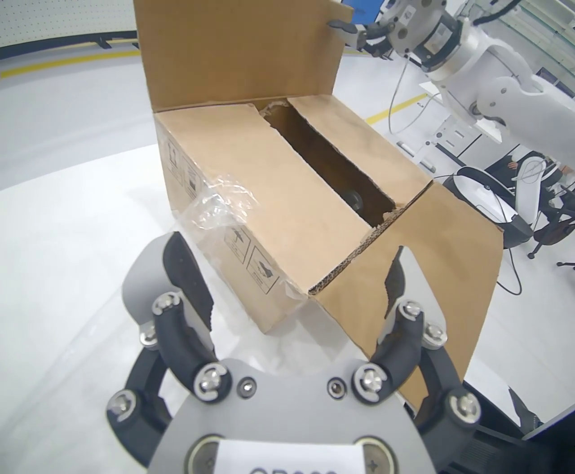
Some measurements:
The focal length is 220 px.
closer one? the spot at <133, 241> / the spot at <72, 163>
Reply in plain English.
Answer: The spot at <133, 241> is closer.
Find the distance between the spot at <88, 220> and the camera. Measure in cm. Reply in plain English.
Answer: Roughly 28.6 centimeters.
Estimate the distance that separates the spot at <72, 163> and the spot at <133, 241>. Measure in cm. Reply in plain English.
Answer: About 110.9 centimeters.
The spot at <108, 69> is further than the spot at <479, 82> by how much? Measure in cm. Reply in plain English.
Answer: Looks like 112.5 centimeters.
